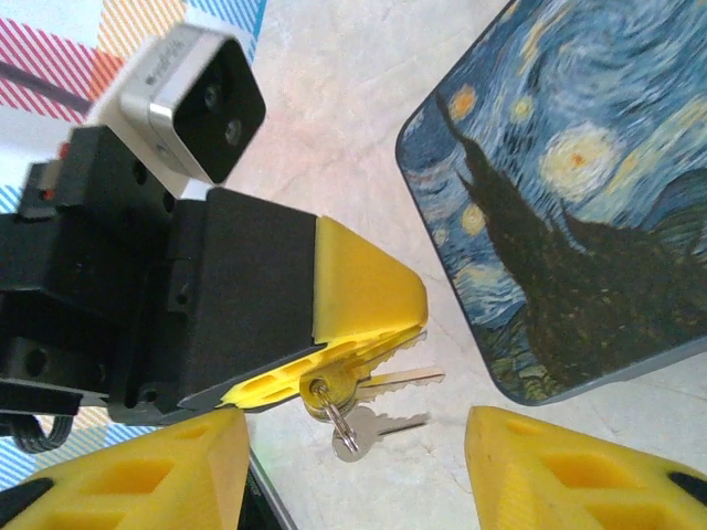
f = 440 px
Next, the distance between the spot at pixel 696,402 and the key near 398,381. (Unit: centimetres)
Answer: My estimate is 12.0 cm.
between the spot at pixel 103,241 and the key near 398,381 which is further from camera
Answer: The key near 398,381 is more distant.
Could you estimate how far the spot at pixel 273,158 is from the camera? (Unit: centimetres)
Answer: About 46.4 cm from the camera.
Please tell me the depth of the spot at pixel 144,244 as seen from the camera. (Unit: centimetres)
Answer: 11.8 cm from the camera.
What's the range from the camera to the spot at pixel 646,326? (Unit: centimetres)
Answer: Close to 11.3 cm.
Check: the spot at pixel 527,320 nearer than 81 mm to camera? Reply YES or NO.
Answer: NO.
